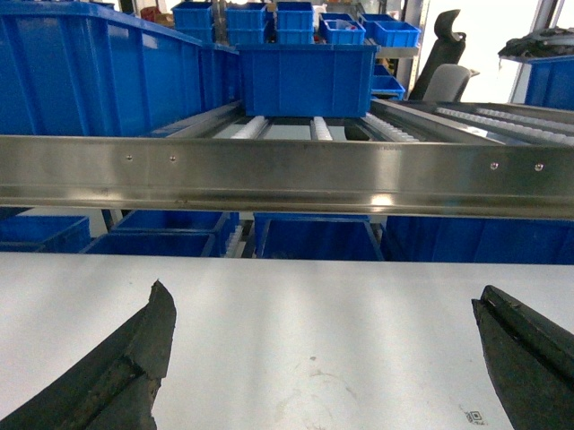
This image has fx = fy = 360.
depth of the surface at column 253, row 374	37.6 centimetres
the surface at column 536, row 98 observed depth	121.6 centimetres
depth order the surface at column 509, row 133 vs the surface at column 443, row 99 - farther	The surface at column 443, row 99
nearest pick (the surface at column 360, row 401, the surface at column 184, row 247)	The surface at column 360, row 401
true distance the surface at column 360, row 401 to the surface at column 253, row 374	11.1 centimetres
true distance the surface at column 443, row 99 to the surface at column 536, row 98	35.5 centimetres
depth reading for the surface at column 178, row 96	73.3 centimetres
